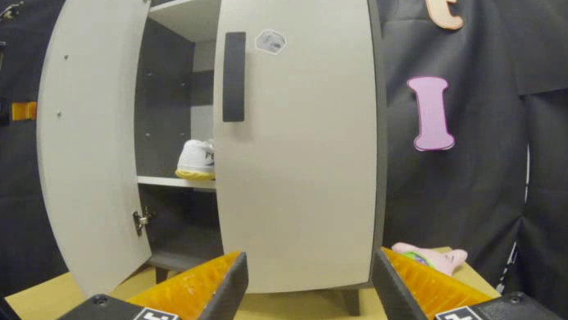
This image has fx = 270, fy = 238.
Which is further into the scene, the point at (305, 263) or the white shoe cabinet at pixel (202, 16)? the white shoe cabinet at pixel (202, 16)
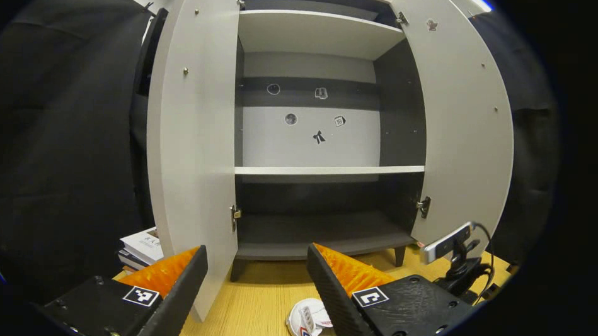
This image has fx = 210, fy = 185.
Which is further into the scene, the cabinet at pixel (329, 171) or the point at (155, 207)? the cabinet at pixel (329, 171)
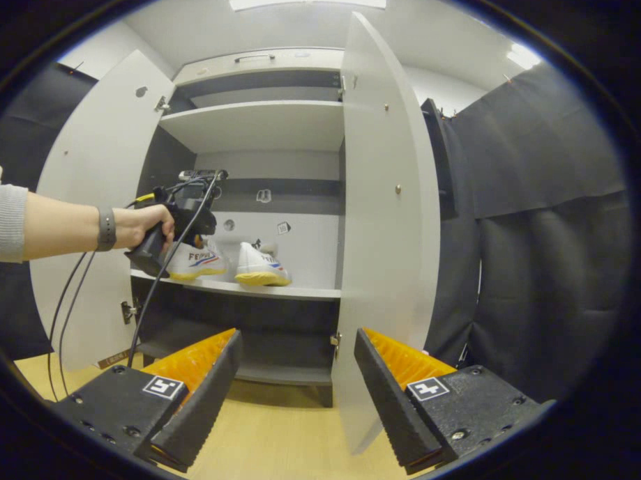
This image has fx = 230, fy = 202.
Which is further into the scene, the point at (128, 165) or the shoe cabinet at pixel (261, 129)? the shoe cabinet at pixel (261, 129)
